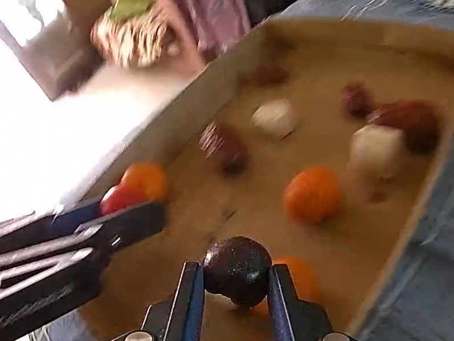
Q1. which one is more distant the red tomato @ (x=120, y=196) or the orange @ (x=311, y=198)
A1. The red tomato, I'd say.

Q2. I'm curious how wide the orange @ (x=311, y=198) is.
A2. Approximately 3.3 cm.

